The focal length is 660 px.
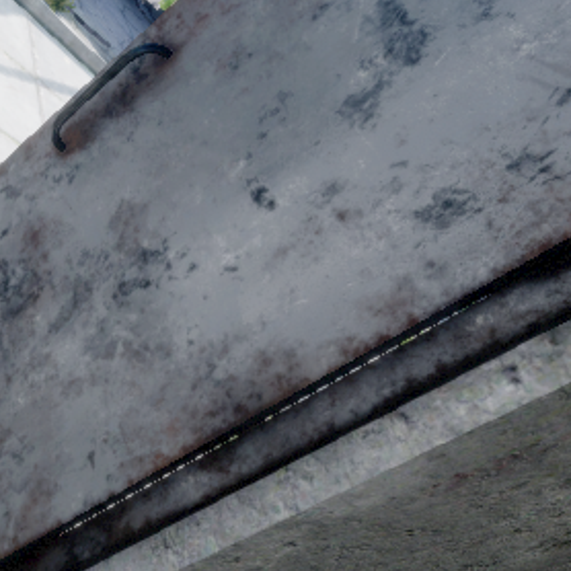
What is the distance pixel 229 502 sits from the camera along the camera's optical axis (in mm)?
1385

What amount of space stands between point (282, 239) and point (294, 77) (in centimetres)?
40

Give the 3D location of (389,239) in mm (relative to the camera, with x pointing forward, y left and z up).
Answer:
(1362, -192, 86)

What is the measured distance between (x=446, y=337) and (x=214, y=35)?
1.01m

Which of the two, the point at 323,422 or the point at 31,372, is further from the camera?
the point at 31,372

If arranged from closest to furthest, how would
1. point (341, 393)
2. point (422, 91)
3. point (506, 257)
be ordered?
point (506, 257) < point (341, 393) < point (422, 91)

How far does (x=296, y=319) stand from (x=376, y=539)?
23.1 inches

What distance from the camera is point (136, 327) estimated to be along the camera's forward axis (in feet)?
5.18

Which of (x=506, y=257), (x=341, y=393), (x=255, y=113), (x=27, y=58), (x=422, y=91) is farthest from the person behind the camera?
(x=27, y=58)

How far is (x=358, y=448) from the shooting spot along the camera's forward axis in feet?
4.27

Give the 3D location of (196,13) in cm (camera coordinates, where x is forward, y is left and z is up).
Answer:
(181, 26, 73)

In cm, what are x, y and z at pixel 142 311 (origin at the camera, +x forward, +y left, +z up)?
(158, 36, -7)

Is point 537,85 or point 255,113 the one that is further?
point 255,113

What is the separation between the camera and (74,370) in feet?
5.33

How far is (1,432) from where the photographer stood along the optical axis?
1678 mm

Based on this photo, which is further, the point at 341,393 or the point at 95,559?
the point at 95,559

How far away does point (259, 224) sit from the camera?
1.51 m

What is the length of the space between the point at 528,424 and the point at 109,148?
125 cm

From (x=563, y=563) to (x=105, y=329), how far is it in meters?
1.74

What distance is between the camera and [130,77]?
1.86 m

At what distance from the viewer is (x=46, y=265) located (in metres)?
1.79

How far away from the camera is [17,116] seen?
13.2 feet

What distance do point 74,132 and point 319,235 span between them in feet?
2.96
